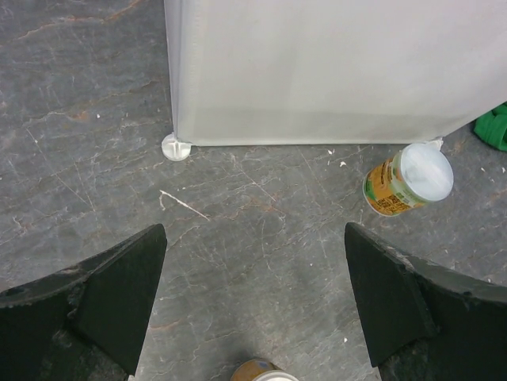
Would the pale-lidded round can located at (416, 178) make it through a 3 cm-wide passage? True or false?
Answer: false
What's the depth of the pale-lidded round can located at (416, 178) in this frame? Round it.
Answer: The camera sees the pale-lidded round can located at (416, 178) at a depth of 0.37 m.
